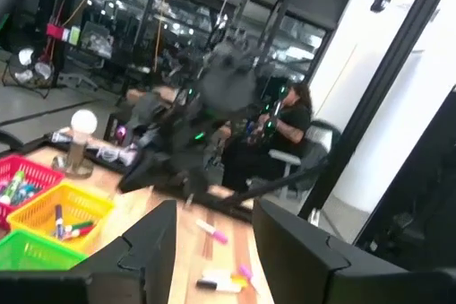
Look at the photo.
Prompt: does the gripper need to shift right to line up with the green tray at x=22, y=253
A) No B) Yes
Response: A

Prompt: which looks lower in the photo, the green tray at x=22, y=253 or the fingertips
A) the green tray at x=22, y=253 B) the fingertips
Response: A

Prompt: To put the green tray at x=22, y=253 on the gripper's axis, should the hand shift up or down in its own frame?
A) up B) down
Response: B

